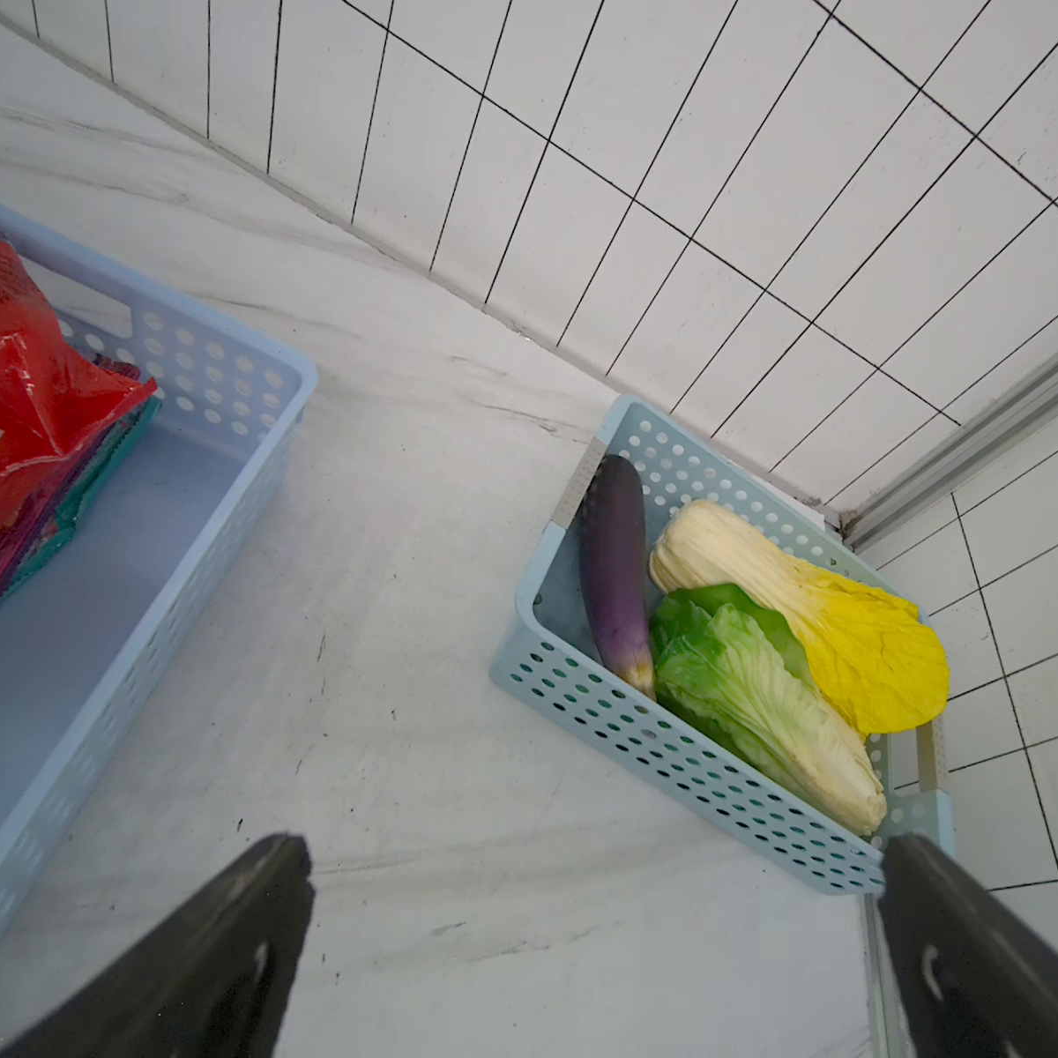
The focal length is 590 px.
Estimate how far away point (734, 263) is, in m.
0.505
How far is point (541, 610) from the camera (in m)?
0.397
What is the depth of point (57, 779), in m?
0.189
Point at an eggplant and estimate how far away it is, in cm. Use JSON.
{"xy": [615, 531], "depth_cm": 39.9}
